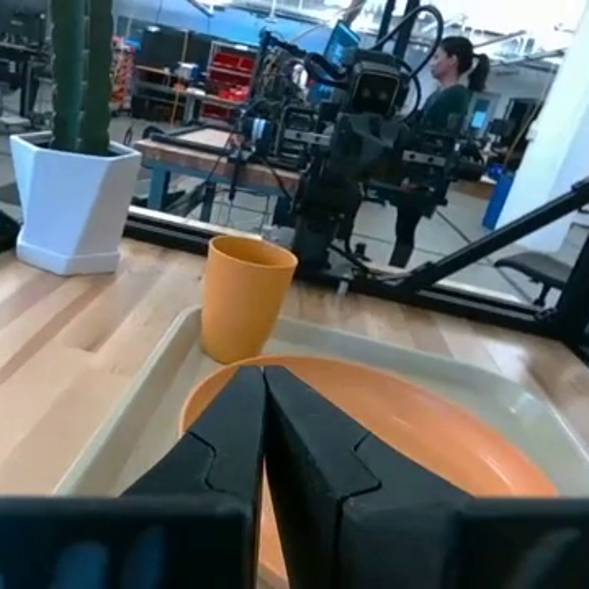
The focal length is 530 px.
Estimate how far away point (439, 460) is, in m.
0.384
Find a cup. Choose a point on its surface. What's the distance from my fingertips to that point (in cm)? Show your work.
Where the fingertips would meet: at (267, 392), depth ~ 11.0 cm
Cup: at (247, 295), depth ~ 42.6 cm
Ahead = object depth - fingertip depth = 42.6 - 11.0 = 31.6 cm
Right of the fingertips ~ 1.3 cm
Down from the fingertips ~ -2.2 cm
Total distance = sqrt(ahead**2 + right**2 + down**2) = sqrt(31.6**2 + 1.3**2 + (-2.2)**2) = 31.7 cm
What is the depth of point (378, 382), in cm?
41.9
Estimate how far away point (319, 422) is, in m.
0.079
